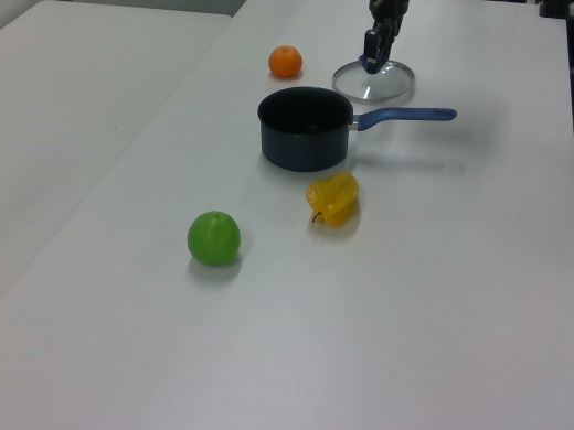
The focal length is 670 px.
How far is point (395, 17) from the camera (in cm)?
129.0
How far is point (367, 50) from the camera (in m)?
1.324
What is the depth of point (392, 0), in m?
1.268
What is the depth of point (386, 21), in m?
1.304
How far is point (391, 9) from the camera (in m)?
1.279
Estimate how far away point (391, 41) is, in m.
1.385
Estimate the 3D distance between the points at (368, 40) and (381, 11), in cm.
5.9
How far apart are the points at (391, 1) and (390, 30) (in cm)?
6.7
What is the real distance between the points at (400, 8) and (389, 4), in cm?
2.4
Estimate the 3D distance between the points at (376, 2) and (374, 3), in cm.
0.7
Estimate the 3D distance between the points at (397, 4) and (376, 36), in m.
0.070
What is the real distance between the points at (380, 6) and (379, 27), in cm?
4.2
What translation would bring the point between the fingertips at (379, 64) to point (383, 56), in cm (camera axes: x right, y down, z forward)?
1.3, -1.9, 1.5
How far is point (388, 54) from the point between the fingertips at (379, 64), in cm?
3.0
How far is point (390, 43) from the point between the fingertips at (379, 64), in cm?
4.8
